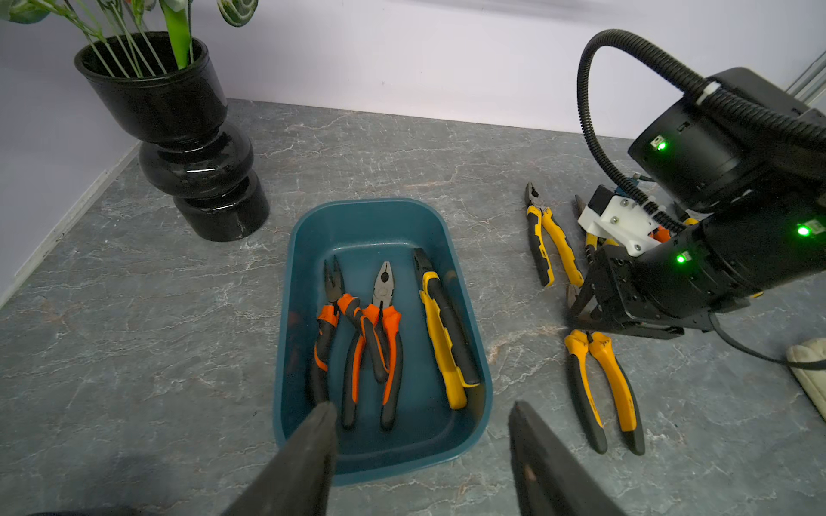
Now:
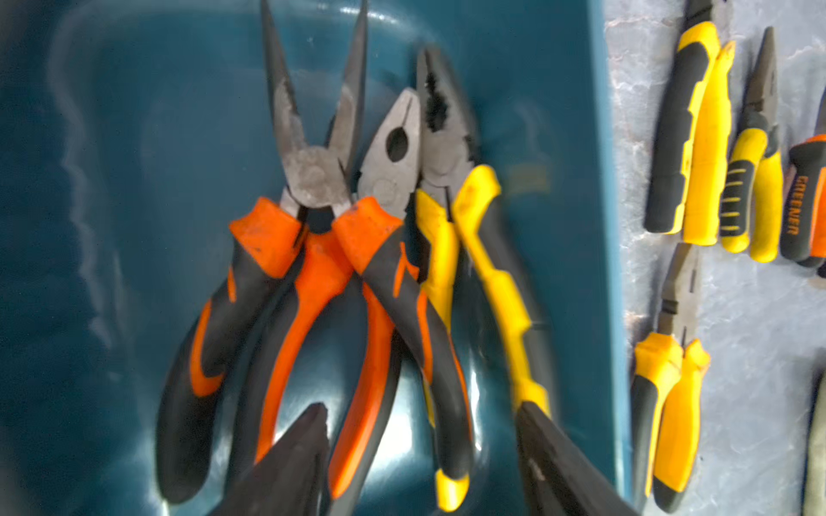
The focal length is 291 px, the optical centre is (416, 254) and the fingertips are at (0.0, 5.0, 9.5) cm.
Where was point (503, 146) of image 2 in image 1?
[440, 266]
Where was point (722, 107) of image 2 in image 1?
[554, 229]
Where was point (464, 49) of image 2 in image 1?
[425, 245]
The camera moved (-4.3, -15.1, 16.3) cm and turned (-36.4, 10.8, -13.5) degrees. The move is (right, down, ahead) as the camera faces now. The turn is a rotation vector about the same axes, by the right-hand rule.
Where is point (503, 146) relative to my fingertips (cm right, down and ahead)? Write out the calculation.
Same point in image 1: (440, 266)
Lens distortion: small
Corrected for the turn = (440, 266) rotated by (36.4, -10.8, 13.5) degrees = (404, 58)
Parallax in x = 404 - 503 = -99 px
Pixels from centre = 404 - 416 = -12 px
Depth = (focal length * move right - pixels from centre * move ahead) / parallax = (291 * (-4.3) - (-12) * 16.3) / (-99) = (-1251.3 - (-195.6)) / (-99) = -1055.7 / (-99) = 10.7 cm
Right of the camera: about 3.2 cm
Down from the camera: about -3.7 cm
Offset = (right, down, depth) - fingertips = (3.2, -3.7, 10.7) - (0.0, 5.0, 9.5) = (3.2, -8.7, 1.2) cm
Between the fingers? no
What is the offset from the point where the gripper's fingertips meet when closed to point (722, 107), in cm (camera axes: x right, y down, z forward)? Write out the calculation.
Same point in image 1: (554, 229)
Lens distortion: small
Corrected for the turn = (554, 229) rotated by (36.4, -10.8, 13.5) degrees = (543, 51)
Parallax in x = 543 - 722 = -179 px
Pixels from centre = 543 - 416 = 127 px
Depth = (focal length * move right - pixels from centre * move ahead) / parallax = (291 * (-4.3) - 127 * 16.3) / (-179) = (-1251.3 - 2070.1) / (-179) = -3321.4 / (-179) = 18.6 cm
Right of the camera: about 19.6 cm
Down from the camera: about -8.8 cm
Offset = (right, down, depth) - fingertips = (19.6, -8.8, 18.6) - (0.0, 5.0, 9.5) = (19.6, -13.8, 9.1) cm
Between the fingers? no
